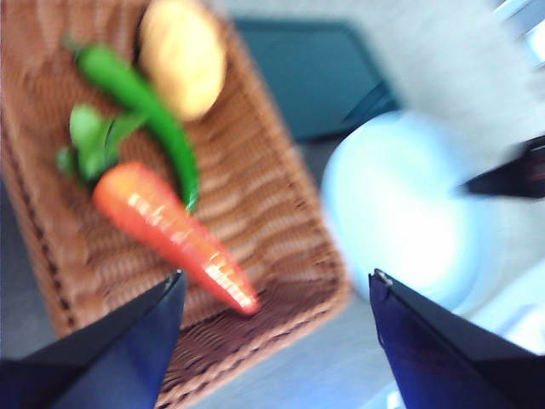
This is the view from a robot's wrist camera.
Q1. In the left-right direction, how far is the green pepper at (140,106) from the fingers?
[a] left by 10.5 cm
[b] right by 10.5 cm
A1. [a] left by 10.5 cm

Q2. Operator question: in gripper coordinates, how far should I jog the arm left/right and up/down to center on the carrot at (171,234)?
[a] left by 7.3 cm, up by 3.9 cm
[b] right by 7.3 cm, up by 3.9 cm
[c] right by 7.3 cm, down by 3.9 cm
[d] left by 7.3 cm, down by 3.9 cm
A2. [d] left by 7.3 cm, down by 3.9 cm

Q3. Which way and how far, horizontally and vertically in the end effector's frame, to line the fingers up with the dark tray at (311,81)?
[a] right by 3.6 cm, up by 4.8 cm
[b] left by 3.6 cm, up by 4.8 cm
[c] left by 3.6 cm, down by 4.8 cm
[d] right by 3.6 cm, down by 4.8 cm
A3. [a] right by 3.6 cm, up by 4.8 cm

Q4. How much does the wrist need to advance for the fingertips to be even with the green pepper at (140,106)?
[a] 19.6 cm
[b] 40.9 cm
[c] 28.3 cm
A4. [a] 19.6 cm

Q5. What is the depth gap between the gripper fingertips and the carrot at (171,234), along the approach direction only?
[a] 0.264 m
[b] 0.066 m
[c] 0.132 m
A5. [c] 0.132 m

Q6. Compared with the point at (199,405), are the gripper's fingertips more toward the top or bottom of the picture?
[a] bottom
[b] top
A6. [b] top

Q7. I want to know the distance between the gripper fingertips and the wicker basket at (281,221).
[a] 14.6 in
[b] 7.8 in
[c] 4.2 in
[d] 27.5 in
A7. [b] 7.8 in

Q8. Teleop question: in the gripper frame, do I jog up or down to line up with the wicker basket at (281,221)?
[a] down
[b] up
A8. [a] down

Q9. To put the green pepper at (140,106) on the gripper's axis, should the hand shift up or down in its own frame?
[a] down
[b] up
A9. [b] up

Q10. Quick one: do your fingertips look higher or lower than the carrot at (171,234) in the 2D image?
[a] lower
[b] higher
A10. [a] lower

